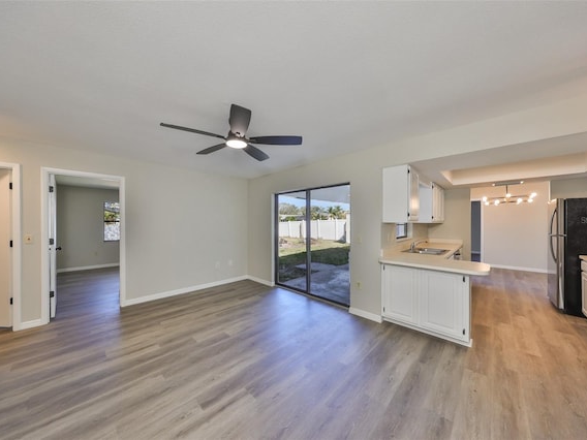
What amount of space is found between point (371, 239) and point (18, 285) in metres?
4.78

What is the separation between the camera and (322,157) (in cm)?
386

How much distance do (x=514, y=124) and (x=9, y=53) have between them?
4.03 metres

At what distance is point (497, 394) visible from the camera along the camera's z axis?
1941mm

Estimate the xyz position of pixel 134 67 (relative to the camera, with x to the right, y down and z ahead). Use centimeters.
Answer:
(-111, -106, 160)

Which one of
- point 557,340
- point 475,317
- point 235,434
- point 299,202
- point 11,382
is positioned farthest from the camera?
point 299,202

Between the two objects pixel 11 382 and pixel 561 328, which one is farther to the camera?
pixel 561 328

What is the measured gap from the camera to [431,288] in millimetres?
2901

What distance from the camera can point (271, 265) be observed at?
16.6ft

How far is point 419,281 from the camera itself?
118 inches

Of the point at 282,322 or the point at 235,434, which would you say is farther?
the point at 282,322

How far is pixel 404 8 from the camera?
3.96 ft

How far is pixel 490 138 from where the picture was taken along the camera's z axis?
2.45 meters

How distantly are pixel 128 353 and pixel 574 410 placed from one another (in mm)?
3866

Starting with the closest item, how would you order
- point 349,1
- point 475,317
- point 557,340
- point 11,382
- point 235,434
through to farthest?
point 349,1 → point 235,434 → point 11,382 → point 557,340 → point 475,317

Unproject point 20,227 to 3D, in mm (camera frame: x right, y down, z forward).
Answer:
(-3562, 100, 2951)

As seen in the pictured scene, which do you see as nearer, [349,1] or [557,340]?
[349,1]

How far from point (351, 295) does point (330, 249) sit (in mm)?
988

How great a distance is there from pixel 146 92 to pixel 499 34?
245 cm

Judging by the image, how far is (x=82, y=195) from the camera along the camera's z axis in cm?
671

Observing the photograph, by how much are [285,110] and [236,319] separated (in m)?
2.78

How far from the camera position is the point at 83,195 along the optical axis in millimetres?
6723

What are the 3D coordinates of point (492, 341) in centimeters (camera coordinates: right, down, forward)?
(230, 141, 278)
